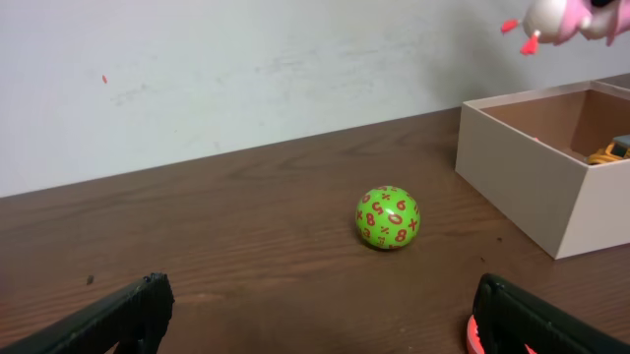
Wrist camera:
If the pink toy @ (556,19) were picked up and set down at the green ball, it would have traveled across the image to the left.
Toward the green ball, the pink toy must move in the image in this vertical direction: down.
